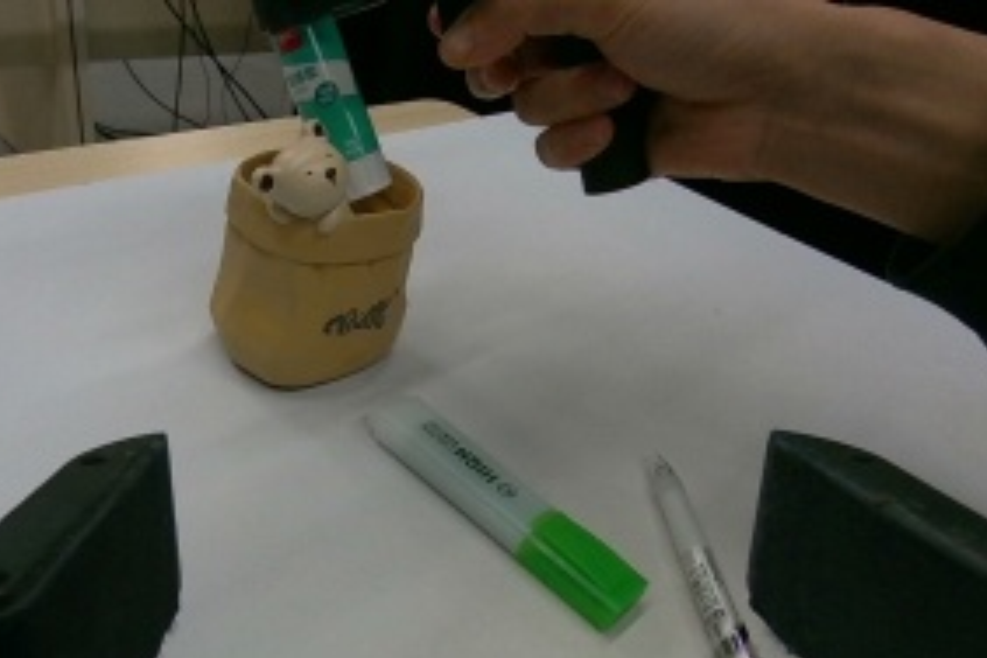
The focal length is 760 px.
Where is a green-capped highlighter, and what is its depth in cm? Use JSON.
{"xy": [505, 509], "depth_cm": 27.0}
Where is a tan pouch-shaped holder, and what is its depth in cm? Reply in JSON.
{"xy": [313, 292], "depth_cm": 29.1}
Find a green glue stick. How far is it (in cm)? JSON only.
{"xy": [337, 92], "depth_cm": 27.6}
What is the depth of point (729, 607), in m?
0.257
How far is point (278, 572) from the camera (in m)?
0.249
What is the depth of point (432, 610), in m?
0.247
